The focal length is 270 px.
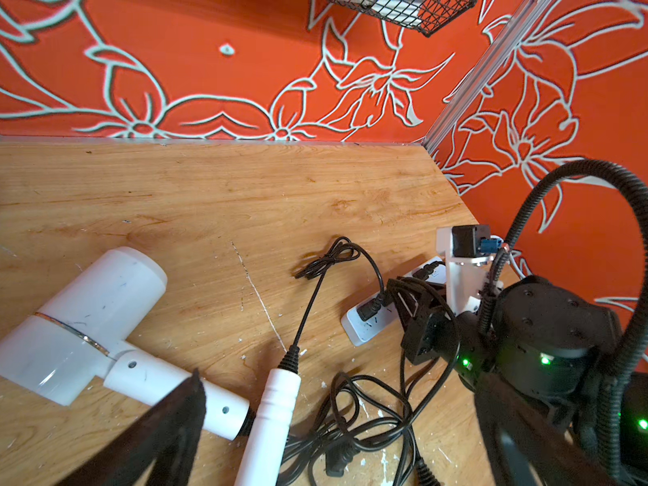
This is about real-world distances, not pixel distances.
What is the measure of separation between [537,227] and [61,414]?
82.3 cm

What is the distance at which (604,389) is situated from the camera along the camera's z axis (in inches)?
6.34

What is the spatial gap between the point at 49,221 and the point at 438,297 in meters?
0.441

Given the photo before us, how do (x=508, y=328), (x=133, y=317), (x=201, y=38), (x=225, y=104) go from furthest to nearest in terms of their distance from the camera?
1. (x=225, y=104)
2. (x=201, y=38)
3. (x=133, y=317)
4. (x=508, y=328)

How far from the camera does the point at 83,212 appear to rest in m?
0.340

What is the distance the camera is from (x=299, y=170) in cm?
51.2

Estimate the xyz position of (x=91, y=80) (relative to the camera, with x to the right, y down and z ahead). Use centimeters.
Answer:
(-29.5, -19.4, 35.7)

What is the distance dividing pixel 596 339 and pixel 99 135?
1.965 feet

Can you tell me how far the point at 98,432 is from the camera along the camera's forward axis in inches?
9.86

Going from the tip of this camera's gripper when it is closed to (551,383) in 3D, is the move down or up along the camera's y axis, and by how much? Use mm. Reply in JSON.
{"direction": "down", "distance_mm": 45}

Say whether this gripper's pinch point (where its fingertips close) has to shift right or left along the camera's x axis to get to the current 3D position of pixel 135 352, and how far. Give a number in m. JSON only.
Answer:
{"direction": "left", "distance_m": 0.172}

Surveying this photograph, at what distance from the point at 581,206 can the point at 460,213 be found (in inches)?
9.05

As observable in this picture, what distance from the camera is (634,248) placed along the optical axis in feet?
1.571

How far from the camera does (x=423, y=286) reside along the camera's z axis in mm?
314

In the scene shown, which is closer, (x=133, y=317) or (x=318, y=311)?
(x=133, y=317)

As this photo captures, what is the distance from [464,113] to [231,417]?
0.801 meters

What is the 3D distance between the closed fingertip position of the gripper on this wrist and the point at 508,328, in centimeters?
17.4

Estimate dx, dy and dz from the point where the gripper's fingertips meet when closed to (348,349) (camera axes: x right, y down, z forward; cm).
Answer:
(2.9, 8.5, 27.0)

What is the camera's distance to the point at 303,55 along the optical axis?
0.443 meters

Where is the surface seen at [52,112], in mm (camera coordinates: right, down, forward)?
(-350, -158, 368)

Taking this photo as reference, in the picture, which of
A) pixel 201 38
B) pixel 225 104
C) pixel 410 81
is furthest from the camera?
pixel 410 81

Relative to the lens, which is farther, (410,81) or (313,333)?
(410,81)

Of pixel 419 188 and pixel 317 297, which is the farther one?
pixel 419 188

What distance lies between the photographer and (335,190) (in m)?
0.521

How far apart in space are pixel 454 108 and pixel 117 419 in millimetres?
849

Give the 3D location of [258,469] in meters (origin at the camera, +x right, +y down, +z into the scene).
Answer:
(-0.054, 0.178, 0.237)

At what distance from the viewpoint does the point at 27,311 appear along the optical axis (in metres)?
0.277
